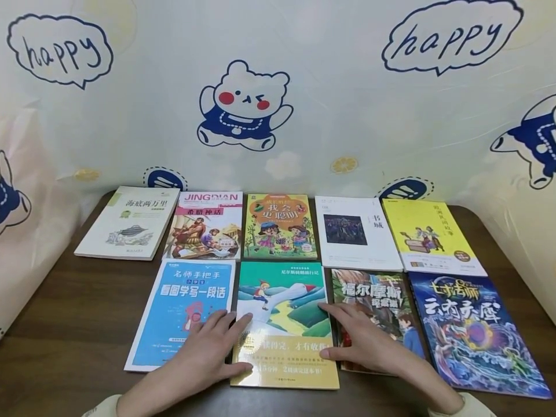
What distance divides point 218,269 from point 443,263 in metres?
0.487

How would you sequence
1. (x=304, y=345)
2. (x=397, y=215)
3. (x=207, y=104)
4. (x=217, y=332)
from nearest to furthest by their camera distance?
(x=217, y=332)
(x=304, y=345)
(x=207, y=104)
(x=397, y=215)

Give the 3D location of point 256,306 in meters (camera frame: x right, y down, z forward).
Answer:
(-0.041, 0.202, 0.506)

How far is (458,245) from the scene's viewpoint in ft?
2.175

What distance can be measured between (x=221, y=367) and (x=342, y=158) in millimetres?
516

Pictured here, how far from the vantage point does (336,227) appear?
68.4 cm

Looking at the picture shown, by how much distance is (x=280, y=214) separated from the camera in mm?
697

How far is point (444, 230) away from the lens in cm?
69.6

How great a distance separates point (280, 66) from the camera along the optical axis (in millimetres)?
477

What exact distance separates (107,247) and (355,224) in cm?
58.8

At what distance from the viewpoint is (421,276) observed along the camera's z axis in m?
0.600

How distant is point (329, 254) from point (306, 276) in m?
0.092

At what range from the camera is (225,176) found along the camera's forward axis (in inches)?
27.94

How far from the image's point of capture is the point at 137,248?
580 mm

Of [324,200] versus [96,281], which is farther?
[324,200]

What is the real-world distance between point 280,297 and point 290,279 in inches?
1.89

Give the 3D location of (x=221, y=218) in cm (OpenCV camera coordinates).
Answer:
(-14.2, 2.9, 67.6)

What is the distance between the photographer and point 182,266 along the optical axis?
0.559 m

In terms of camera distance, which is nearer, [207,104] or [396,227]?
[207,104]

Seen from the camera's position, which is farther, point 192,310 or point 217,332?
point 192,310

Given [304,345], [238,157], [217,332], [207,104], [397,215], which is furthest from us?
[397,215]

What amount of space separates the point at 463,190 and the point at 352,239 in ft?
1.101

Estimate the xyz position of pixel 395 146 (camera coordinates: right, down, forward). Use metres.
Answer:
(0.258, -0.151, 0.621)
